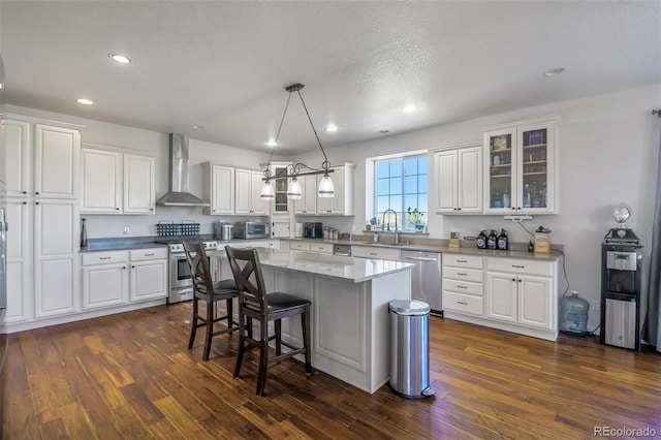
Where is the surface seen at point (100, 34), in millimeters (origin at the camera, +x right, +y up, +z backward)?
(-1720, 1388, -2395)

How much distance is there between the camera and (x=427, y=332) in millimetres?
2451

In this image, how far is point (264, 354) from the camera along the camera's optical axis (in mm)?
2398

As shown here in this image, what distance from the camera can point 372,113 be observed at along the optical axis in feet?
13.8

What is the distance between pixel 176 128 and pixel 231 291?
3.23 m

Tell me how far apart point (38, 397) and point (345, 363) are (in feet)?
7.57

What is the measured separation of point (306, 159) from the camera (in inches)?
269

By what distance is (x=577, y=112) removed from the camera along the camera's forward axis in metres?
3.72

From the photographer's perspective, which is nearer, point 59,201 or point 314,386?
point 314,386

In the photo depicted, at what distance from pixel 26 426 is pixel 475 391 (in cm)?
309

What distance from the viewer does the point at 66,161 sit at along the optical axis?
3959 millimetres

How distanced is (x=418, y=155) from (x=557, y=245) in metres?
2.33

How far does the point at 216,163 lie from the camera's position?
5934mm

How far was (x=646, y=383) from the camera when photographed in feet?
8.36

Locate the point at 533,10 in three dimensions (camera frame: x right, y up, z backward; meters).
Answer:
(1.34, 1.38, -2.12)

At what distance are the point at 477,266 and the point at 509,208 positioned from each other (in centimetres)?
85

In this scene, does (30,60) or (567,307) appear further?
(567,307)

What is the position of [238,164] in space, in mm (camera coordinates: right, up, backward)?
(-1852, 1107, -6410)

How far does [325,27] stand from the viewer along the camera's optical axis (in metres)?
2.31

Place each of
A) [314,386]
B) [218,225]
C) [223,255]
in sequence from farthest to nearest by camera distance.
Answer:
[218,225] → [223,255] → [314,386]

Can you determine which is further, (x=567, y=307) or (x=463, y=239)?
(x=463, y=239)

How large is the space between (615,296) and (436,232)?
7.16 ft

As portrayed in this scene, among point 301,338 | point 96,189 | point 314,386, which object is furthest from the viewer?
point 96,189
